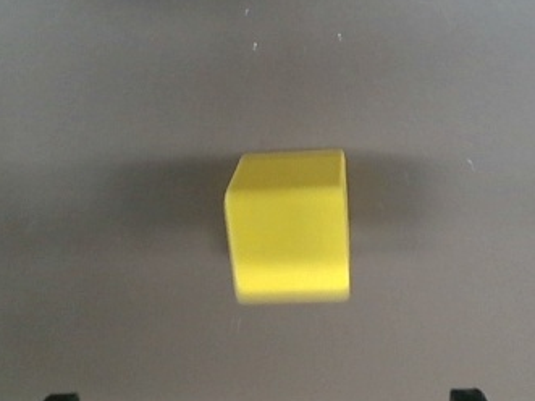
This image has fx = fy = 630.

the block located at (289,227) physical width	5.2 cm
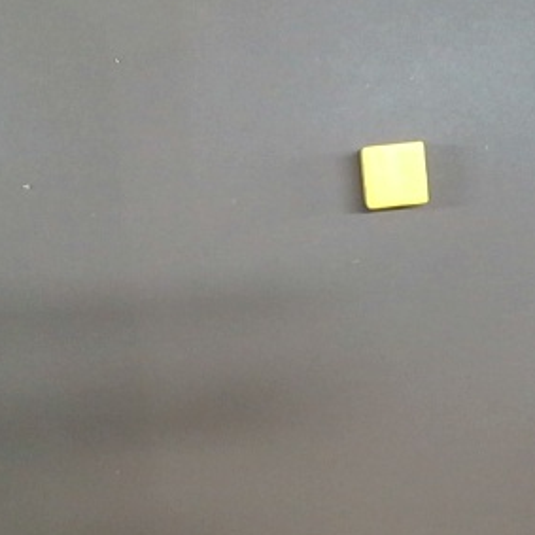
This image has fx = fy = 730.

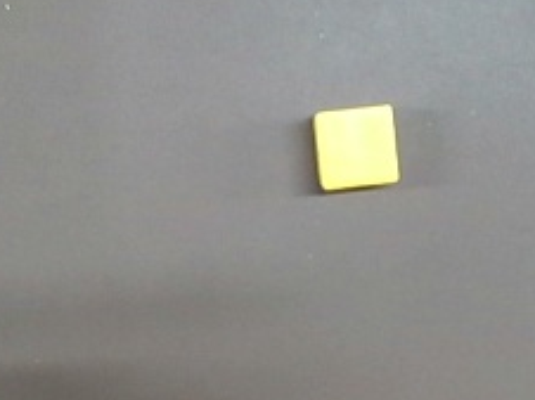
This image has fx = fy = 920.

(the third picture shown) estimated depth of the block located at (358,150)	59.8 cm
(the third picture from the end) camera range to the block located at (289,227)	26.7 cm
